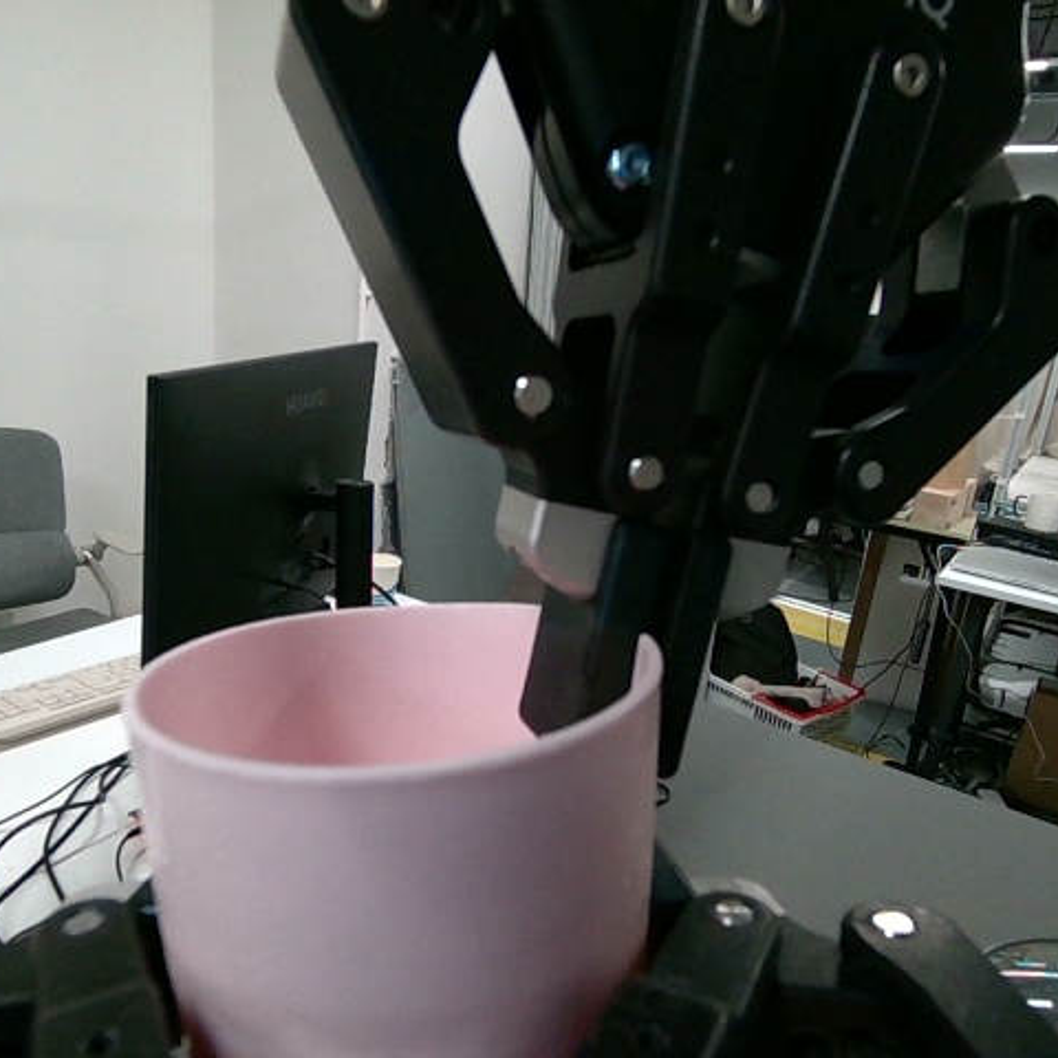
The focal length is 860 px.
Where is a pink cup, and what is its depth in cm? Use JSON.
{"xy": [395, 876], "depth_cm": 8.3}
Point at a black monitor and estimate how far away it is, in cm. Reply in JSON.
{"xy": [256, 441], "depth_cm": 83.1}
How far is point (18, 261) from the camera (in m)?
2.102
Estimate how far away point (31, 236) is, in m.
2.112
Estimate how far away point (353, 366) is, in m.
1.068
